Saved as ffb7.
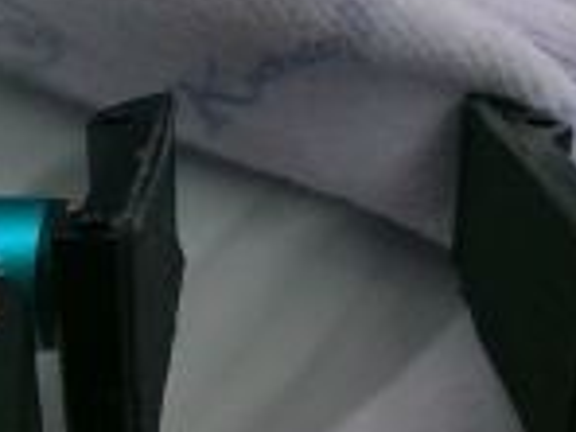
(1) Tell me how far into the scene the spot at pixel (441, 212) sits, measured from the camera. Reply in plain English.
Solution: Along the camera's viewing axis, the spot at pixel (441, 212) is 10.9 cm out.
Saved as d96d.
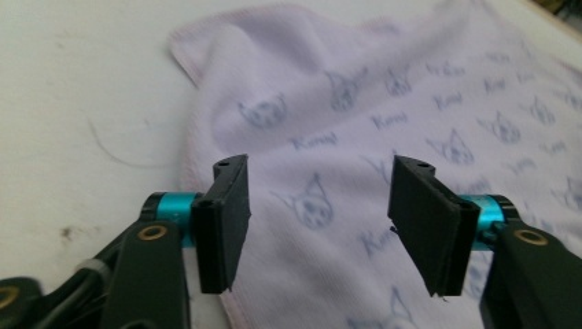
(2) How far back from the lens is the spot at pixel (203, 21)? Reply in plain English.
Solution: The distance from the camera to the spot at pixel (203, 21) is 19.0 cm.
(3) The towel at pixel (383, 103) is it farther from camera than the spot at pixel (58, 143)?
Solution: Yes.
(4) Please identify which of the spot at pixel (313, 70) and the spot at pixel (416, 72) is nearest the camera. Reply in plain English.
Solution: Comparing the spot at pixel (313, 70) with the spot at pixel (416, 72), the nearer to the camera is the spot at pixel (313, 70).
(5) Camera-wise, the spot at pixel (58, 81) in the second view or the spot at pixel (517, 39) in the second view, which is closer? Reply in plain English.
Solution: Out of the spot at pixel (58, 81) in the second view and the spot at pixel (517, 39) in the second view, closest to the camera is the spot at pixel (58, 81) in the second view.
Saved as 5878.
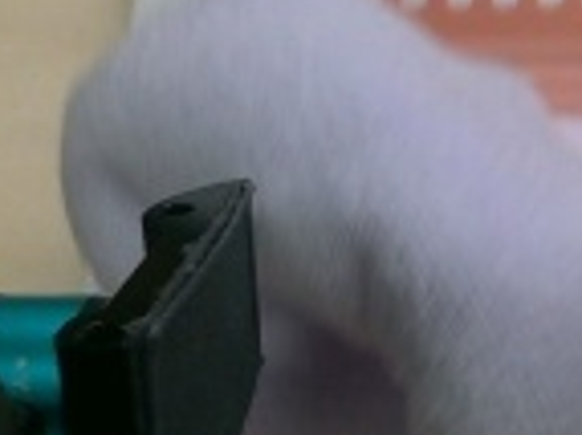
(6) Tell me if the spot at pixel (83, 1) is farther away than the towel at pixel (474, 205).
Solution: Yes.
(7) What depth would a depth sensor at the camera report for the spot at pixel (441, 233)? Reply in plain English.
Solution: The z-distance from the camera to the spot at pixel (441, 233) is 12.6 cm.
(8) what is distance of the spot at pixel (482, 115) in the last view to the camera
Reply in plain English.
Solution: The camera depth at the spot at pixel (482, 115) in the last view is 14.3 cm.
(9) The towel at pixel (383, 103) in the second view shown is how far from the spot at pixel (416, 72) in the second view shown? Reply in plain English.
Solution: The real-world distance between the spot at pixel (416, 72) in the second view shown and the towel at pixel (383, 103) in the second view shown is approximately 5.1 cm.
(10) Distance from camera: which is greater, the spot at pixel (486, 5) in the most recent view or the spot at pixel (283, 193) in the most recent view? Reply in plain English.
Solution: Depth comparison of the spot at pixel (486, 5) in the most recent view and the spot at pixel (283, 193) in the most recent view: the farther is the spot at pixel (486, 5) in the most recent view.
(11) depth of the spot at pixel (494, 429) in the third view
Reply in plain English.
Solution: The depth of the spot at pixel (494, 429) in the third view is 10.6 cm.
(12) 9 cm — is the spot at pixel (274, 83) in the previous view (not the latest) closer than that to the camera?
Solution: No.
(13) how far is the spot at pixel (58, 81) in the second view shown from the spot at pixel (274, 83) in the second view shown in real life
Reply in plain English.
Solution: As the crow flies, the spot at pixel (274, 83) in the second view shown to the spot at pixel (58, 81) in the second view shown is 11.0 cm.
